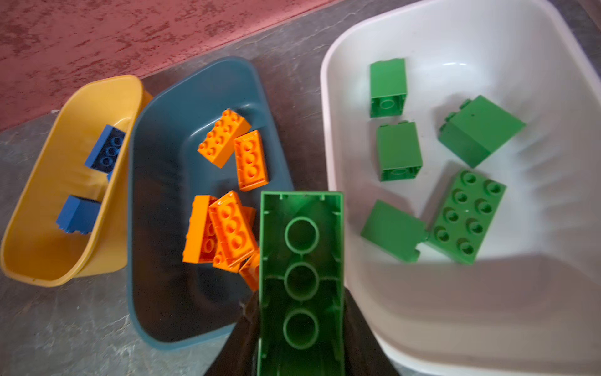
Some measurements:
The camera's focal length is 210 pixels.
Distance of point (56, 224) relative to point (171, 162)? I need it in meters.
Just about 0.194 m.
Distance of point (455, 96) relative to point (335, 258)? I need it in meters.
Just about 0.218 m.
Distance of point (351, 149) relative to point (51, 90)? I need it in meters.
Just about 0.624 m.
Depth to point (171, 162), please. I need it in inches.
It's roughly 10.8 in from the lens.
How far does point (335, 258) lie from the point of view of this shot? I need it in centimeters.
8.0 cm, roughly.
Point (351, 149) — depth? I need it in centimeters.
Point (351, 149) sits about 22.0 cm away.
